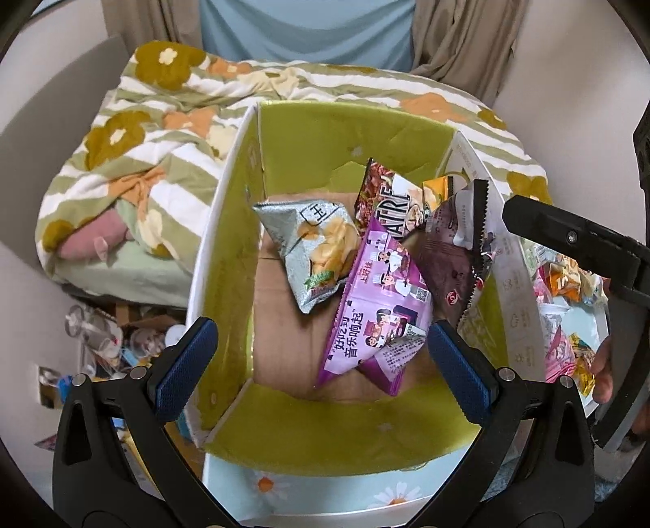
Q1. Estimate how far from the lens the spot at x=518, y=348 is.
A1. 165 millimetres

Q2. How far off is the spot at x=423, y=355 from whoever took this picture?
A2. 249 millimetres

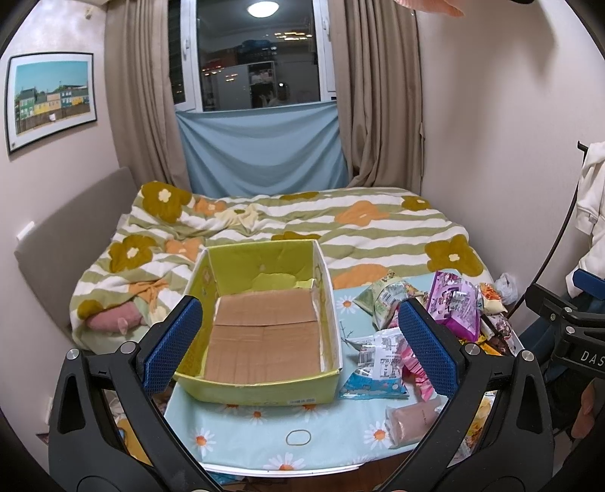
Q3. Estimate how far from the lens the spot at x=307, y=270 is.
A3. 551 millimetres

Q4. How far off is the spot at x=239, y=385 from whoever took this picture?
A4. 249 millimetres

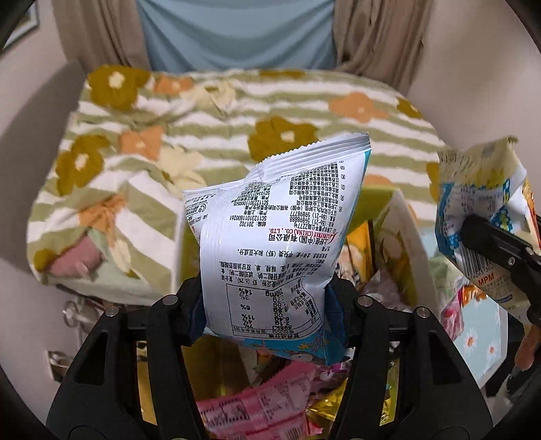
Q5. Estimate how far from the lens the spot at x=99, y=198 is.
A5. 492 millimetres

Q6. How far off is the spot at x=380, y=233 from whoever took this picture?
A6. 269 millimetres

